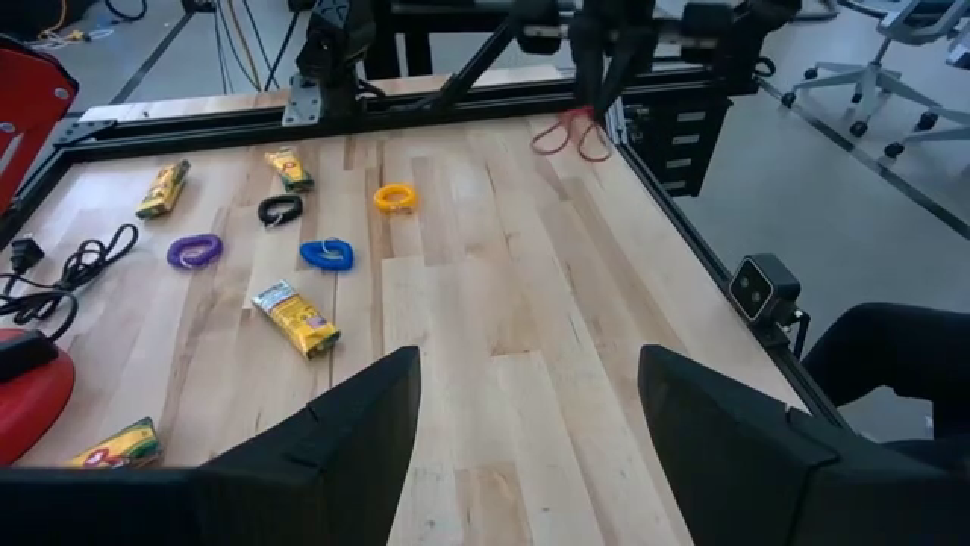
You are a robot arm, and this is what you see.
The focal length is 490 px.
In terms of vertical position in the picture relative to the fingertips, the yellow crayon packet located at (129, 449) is further down.
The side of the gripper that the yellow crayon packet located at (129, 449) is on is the left.
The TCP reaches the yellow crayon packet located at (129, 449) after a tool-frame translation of 10.1 inches to the left, 6.6 inches down and 6.9 inches forward.
